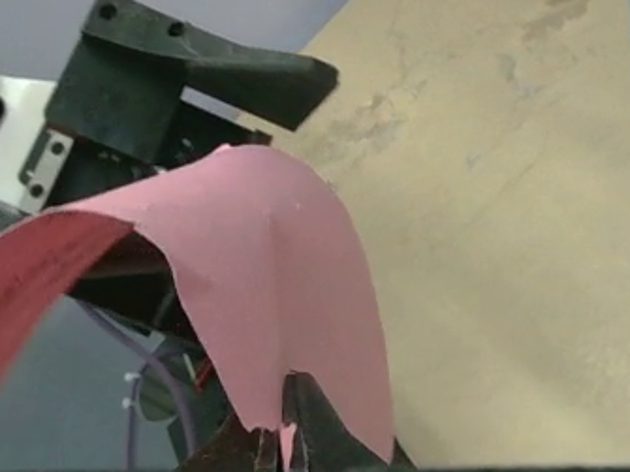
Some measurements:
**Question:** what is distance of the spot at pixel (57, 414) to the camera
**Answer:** The camera is 84.5 cm from the spot at pixel (57, 414).

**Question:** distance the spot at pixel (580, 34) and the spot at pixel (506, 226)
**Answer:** About 17.8 cm.

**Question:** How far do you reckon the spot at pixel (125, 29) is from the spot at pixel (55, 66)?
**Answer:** Straight line: 56.3 cm.

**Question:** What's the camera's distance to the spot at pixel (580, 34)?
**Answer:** Its depth is about 65.2 cm.

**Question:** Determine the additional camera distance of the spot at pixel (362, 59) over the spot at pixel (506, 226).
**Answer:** That's about 23.9 cm.

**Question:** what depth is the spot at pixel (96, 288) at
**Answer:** 32.5 cm, roughly.

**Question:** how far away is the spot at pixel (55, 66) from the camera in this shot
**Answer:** I'd say 84.7 cm.

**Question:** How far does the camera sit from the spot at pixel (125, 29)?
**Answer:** 32.8 cm from the camera.

